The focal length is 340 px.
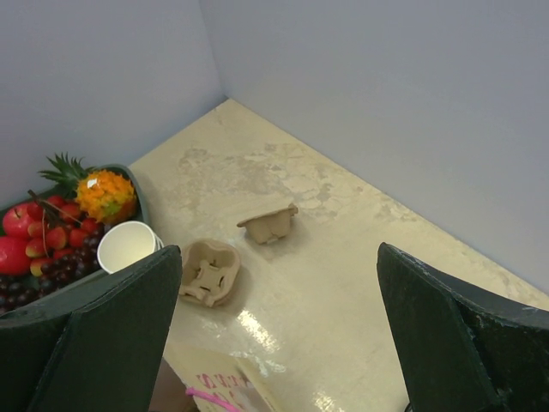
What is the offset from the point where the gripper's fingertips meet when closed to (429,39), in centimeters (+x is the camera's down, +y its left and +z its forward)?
(-23.4, -18.8, 27.2)

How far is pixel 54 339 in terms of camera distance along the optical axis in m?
0.07

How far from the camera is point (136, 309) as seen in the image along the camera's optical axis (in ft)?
0.34

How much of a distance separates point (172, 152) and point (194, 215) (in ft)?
0.66

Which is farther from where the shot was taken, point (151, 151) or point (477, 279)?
point (151, 151)

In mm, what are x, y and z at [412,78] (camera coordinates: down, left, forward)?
(-187, -185, 473)

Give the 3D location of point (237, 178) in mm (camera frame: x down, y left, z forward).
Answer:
(-70, 96, 733)

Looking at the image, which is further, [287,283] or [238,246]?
[238,246]

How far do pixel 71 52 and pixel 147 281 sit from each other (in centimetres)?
68.5

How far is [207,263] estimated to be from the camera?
0.60 meters

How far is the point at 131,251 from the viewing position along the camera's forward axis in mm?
490

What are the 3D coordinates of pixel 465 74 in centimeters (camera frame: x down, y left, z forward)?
(-17.0, -22.9, 41.5)

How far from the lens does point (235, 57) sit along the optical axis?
0.77 m

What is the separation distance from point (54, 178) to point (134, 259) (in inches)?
12.59

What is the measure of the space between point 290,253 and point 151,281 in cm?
51.0

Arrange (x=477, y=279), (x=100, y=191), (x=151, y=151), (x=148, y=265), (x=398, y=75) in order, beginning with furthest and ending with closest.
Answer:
(x=151, y=151) → (x=100, y=191) → (x=477, y=279) → (x=398, y=75) → (x=148, y=265)

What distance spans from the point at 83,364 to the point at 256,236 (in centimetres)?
50.6

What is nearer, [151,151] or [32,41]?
[32,41]

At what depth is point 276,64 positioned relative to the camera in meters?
0.68

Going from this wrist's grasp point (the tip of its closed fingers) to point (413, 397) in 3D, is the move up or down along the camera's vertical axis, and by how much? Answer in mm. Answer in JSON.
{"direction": "down", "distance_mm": 43}

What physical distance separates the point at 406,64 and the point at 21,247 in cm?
72.1

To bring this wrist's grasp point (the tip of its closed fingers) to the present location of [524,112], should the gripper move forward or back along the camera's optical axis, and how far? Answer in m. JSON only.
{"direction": "forward", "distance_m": 0.243}

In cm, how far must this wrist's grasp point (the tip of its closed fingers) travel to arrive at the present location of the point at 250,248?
48.9

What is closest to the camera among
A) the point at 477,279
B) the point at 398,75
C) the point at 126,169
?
the point at 398,75

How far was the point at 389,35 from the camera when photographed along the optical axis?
45.8 cm

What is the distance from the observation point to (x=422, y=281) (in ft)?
0.33

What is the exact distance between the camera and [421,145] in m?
0.53
